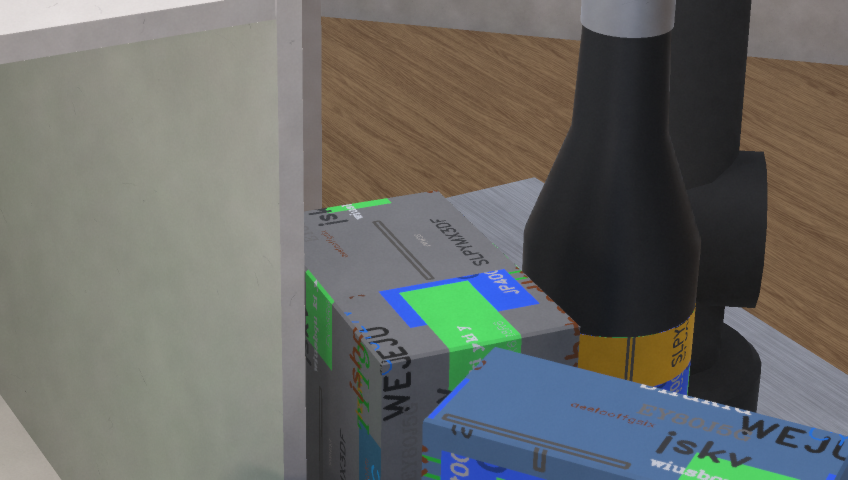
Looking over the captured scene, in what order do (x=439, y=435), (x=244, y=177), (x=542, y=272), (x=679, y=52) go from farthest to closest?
1. (x=679, y=52)
2. (x=542, y=272)
3. (x=244, y=177)
4. (x=439, y=435)

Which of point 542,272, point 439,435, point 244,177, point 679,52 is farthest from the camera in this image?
point 679,52

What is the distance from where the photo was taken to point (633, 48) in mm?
588

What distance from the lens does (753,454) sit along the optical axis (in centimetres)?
41.5

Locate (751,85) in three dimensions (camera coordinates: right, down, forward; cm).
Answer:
(64.8, -30.6, 369.4)

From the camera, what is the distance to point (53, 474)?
2.393 ft

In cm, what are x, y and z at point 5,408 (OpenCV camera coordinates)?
(-17.3, 7.0, 77.3)

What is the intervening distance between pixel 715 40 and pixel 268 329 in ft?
0.888

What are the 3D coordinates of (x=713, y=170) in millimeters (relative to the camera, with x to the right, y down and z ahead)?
(112, -27, 722)

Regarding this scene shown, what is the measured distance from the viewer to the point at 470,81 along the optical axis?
3.684m

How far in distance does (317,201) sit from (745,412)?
2057 mm

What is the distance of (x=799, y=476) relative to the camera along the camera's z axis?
408mm

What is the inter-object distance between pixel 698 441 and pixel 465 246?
0.146 metres

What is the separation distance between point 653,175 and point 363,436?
0.151 metres

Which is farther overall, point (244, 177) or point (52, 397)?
point (52, 397)

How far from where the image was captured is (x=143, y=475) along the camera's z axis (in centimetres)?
63.3

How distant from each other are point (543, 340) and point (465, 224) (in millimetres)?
70

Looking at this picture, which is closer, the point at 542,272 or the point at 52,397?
the point at 542,272

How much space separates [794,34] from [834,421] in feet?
10.194

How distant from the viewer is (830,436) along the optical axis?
423mm

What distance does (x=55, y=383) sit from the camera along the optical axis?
27.78 inches

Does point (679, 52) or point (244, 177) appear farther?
point (679, 52)

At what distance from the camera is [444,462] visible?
1.407 ft
